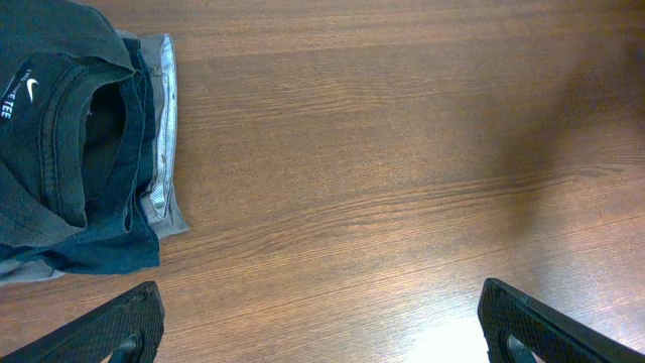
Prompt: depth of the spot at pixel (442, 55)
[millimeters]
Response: The spot at pixel (442, 55) sits about 533 millimeters away.

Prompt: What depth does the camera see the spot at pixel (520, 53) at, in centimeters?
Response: About 57.0 centimeters from the camera.

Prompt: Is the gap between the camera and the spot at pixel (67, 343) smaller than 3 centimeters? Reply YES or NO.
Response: NO

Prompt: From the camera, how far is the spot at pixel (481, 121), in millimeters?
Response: It's 508 millimeters away.

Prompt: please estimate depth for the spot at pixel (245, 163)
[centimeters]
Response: It's roughly 41.4 centimeters from the lens.

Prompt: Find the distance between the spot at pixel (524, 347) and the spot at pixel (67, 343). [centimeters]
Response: About 10.1 centimeters apart.

